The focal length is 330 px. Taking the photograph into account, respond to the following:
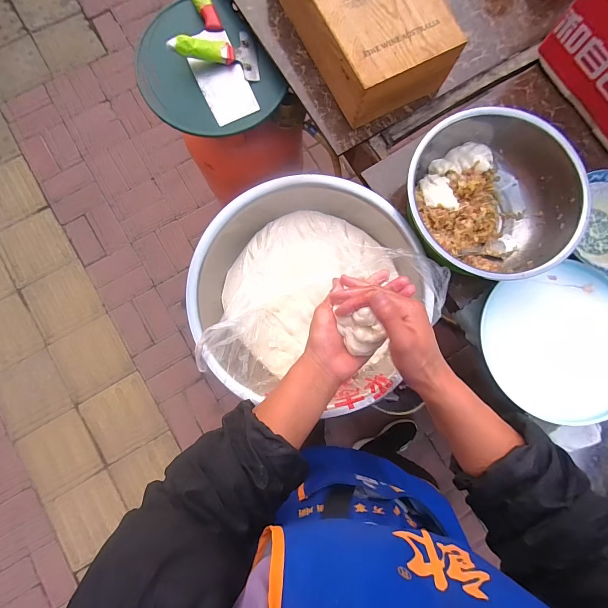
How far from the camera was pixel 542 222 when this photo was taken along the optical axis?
558mm

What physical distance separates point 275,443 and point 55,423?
50.84 inches

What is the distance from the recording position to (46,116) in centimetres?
144.7

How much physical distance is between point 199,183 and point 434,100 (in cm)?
100.8

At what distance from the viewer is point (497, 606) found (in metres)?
0.212

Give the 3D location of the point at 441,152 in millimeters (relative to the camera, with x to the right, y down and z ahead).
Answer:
(240, -263, 575)

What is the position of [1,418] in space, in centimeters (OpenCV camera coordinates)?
(-109.9, 41.7, 119.9)

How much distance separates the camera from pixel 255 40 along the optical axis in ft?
2.147

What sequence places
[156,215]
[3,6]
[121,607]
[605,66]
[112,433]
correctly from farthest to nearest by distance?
[3,6]
[156,215]
[112,433]
[605,66]
[121,607]

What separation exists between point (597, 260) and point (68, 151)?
1.821m

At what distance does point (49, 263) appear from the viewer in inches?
52.67

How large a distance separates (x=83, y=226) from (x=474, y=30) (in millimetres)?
1454

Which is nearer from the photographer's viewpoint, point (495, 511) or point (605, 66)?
point (495, 511)

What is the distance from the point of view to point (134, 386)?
124.3 centimetres

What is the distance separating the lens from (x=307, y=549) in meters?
0.244

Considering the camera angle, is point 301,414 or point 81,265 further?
point 81,265

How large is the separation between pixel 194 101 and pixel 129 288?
87.5 cm

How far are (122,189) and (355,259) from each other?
4.099 feet

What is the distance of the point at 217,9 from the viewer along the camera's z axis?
655 mm

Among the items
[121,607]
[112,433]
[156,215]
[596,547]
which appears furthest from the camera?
[156,215]

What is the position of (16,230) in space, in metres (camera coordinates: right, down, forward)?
(-1.174, -0.298, 1.345)

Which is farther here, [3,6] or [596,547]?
[3,6]

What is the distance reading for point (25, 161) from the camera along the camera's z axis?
4.594ft
